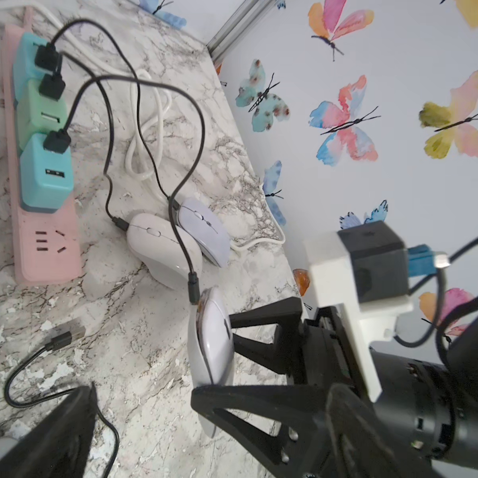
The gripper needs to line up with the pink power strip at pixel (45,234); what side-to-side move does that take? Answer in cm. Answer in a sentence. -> The lateral offset of the pink power strip at pixel (45,234) from the gripper fingertips is 13.2 cm left.
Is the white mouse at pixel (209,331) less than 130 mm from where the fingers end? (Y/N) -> Y
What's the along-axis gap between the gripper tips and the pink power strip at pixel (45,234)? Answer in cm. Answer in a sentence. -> Counting only the direction the gripper points, the pink power strip at pixel (45,234) is ahead of the jaw tips by 13.6 cm.
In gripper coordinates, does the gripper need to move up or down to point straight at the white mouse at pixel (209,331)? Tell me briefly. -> It's down in the gripper's frame.
